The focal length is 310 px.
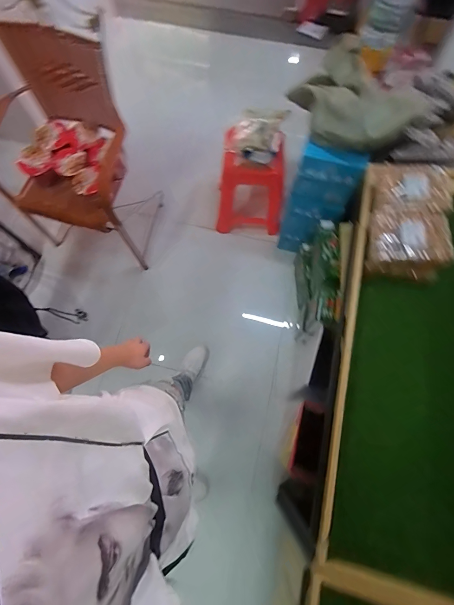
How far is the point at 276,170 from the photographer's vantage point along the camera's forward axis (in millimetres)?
1417

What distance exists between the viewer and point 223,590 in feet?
4.229

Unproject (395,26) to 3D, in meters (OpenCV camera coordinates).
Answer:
(0.980, -1.610, 1.810)

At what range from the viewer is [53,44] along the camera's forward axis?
1.030m

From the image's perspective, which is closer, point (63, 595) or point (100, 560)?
point (63, 595)

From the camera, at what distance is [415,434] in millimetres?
854

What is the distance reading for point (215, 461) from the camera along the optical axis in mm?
1436

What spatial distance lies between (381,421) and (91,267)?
149.2cm

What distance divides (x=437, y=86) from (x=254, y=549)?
197.7 centimetres

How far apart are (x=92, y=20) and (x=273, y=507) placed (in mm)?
1821

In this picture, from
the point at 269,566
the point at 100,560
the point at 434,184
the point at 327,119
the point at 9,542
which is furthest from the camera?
the point at 269,566

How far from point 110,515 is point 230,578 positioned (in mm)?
1378

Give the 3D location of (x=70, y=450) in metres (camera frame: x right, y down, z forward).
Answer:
(-0.143, 0.136, 0.284)

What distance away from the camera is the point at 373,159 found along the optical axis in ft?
3.577

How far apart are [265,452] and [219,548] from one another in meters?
0.430

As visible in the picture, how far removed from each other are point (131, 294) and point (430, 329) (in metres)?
1.380

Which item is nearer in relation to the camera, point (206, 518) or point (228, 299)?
point (206, 518)

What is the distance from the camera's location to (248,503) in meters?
1.331

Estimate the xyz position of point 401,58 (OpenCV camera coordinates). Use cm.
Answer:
(108.5, -151.4, 192.9)

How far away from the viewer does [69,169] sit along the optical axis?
1223 millimetres

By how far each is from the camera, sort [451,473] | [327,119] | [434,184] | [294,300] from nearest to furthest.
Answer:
[451,473] → [434,184] → [327,119] → [294,300]

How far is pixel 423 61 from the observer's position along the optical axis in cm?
187.3

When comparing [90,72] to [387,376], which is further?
[90,72]
